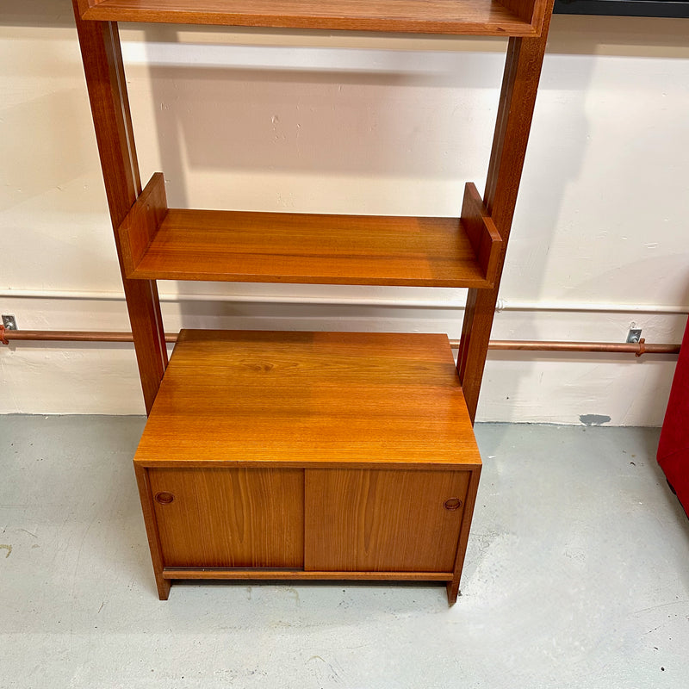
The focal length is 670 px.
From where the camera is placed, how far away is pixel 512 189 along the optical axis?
1.62 m

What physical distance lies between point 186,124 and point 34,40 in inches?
17.8

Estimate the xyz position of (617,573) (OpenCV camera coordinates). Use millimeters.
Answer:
(836, 702, 2068)

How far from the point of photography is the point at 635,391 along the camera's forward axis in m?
2.54

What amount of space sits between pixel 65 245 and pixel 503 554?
1.73 meters

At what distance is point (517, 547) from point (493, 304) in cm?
86

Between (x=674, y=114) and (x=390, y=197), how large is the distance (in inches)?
34.4

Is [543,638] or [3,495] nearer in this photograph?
[543,638]

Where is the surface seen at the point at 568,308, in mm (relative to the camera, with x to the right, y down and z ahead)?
(778, -124, 2338)

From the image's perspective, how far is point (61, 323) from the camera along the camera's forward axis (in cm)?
236

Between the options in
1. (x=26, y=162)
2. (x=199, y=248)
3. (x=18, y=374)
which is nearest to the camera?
(x=199, y=248)

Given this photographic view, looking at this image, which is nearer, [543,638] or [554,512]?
[543,638]

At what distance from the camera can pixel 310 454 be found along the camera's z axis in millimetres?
1702

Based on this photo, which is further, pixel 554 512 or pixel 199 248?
pixel 554 512

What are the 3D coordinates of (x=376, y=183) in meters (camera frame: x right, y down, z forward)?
(0.10, -0.50, 2.09)

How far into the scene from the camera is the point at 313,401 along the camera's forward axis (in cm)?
187

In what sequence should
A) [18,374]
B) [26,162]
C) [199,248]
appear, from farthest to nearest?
[18,374]
[26,162]
[199,248]

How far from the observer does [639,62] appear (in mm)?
1924

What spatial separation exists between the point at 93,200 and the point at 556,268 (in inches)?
60.0

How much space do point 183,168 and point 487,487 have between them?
4.80 ft

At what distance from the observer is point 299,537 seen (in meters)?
1.88

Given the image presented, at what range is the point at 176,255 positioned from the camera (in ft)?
5.50

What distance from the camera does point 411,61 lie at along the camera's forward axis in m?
1.90
